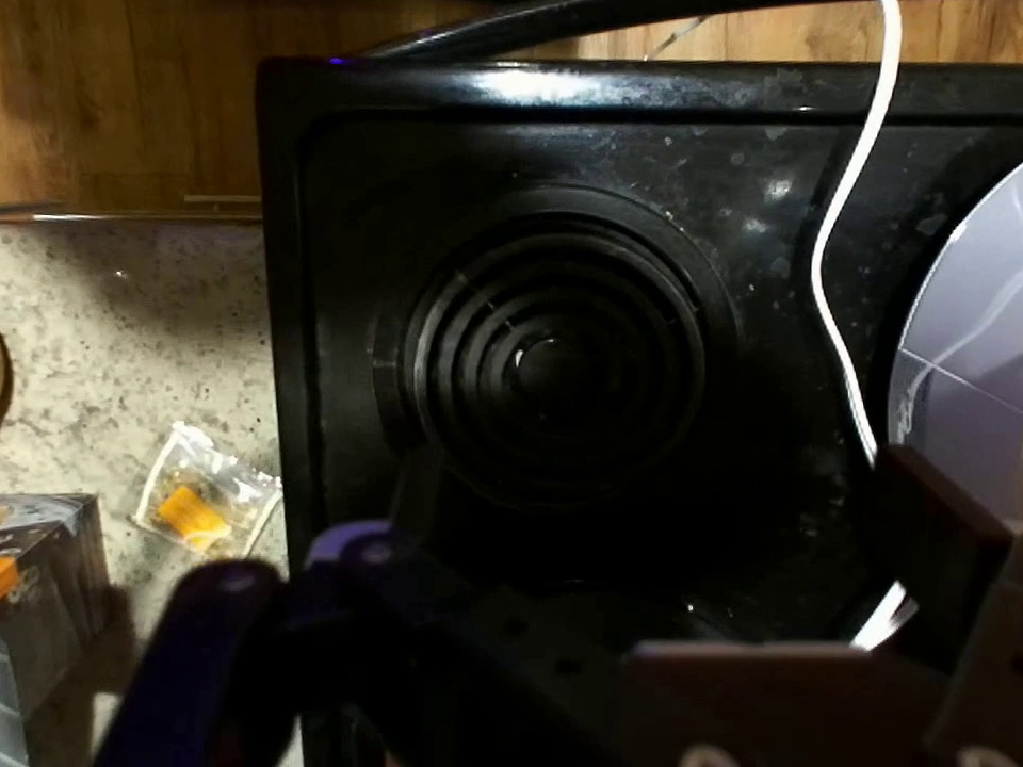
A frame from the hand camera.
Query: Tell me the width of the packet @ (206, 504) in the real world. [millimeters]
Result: 73
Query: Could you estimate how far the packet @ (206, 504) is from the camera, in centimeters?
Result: 46.2
